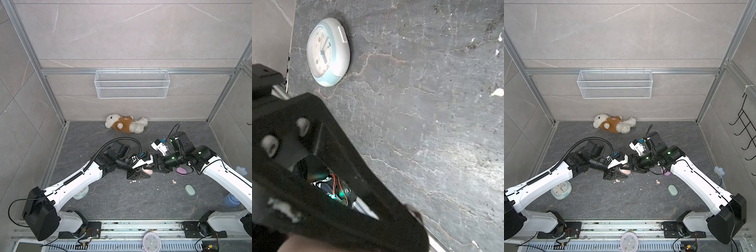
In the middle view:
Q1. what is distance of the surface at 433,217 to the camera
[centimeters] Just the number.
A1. 36.2

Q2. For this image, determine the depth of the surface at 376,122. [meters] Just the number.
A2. 0.426

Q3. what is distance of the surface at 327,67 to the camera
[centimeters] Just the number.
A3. 44.6

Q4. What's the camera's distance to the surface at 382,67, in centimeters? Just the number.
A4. 40.8

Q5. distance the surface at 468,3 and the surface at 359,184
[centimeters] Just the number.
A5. 27.3

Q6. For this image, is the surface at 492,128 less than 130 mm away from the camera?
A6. nope

